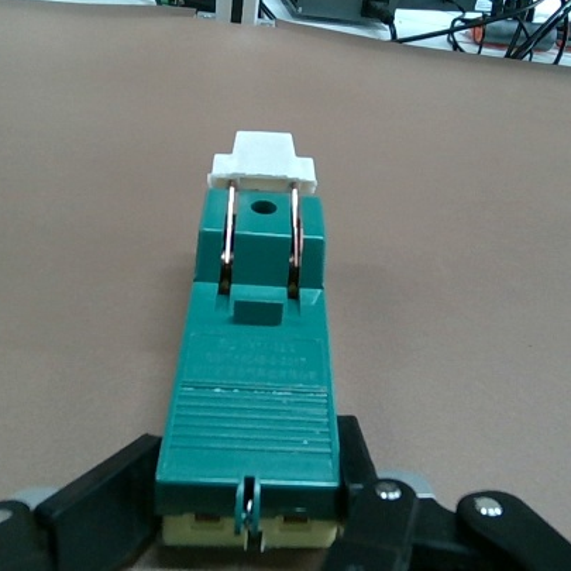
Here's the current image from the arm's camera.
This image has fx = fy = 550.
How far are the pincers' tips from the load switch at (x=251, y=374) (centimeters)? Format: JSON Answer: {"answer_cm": 3.3}
